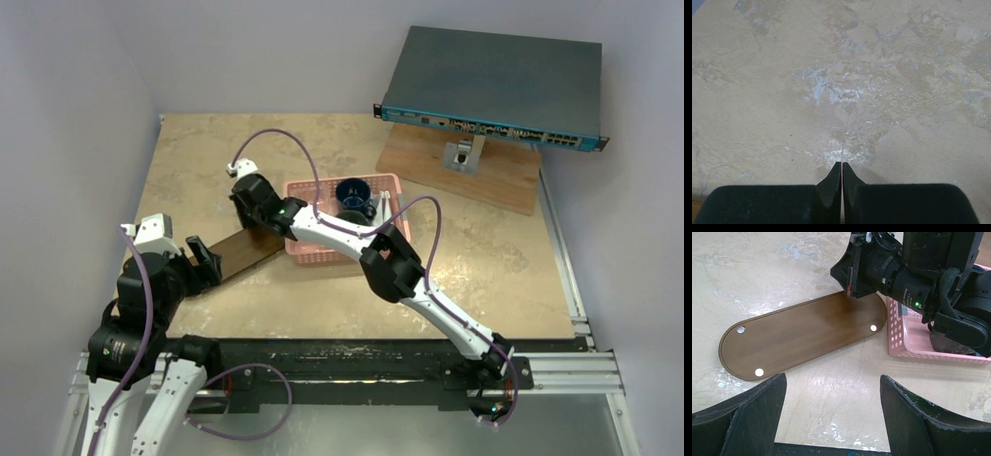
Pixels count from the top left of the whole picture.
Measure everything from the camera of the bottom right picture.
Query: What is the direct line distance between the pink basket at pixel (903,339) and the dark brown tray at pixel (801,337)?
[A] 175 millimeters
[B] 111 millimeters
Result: [A]
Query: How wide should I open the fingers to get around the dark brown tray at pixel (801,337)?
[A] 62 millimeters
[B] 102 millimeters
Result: [B]
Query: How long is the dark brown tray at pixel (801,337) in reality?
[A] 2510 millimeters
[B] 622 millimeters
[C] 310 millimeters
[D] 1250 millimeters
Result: [C]
